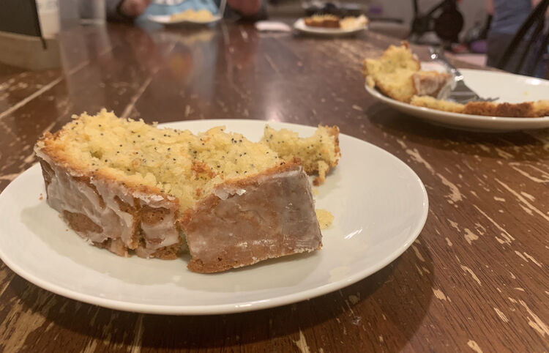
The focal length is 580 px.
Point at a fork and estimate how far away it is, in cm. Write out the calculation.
Location: (457, 83)
Endpoints: (429, 47), (471, 101)
Span in the image = √((471 − 429)² + (101 − 47)²) = 68 px
Real span ≈ 5.8 cm
Depth = focal length × real span / span in the image = 580 × 5.8 / 68 = 49.5 cm
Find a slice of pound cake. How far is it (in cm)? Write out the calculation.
Location: (177, 193)
Endpoints: (41, 165), (318, 224)
Span in the image = √((318 − 41)² + (224 − 165)²) = 283 px
Real span ≈ 13.0 cm
Depth = focal length × real span / span in the image = 580 × 13.0 / 283 = 26.6 cm
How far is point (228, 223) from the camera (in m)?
0.255
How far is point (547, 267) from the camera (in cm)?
27.9
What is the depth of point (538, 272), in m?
0.276
